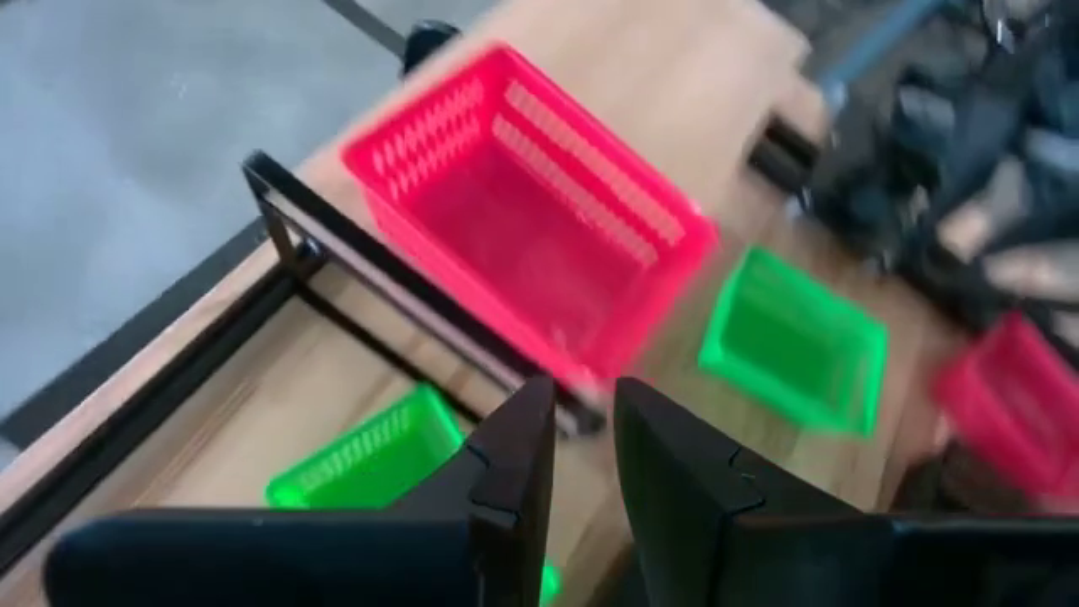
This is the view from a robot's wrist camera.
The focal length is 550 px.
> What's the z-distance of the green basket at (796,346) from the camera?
51.8 cm, roughly.
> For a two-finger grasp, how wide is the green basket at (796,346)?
I'd put it at 15.5 cm.
